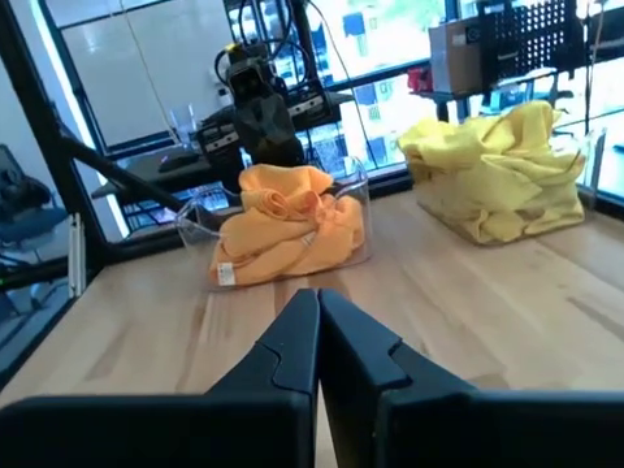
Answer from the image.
In this wrist photo, which way must the yellow towel at 494,180 be shifted sideways to sit at the horizontal centre?
Answer: Left
Quick one: the yellow towel at 494,180 narrower than 32 centimetres? True or false?
Answer: True
The yellow towel at 494,180: which way does the white tag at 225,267 have to move to get there, right or left?
Answer: Right
in the photo, does the yellow towel at 494,180 have to go down or up to get to the white tag?
Answer: Down
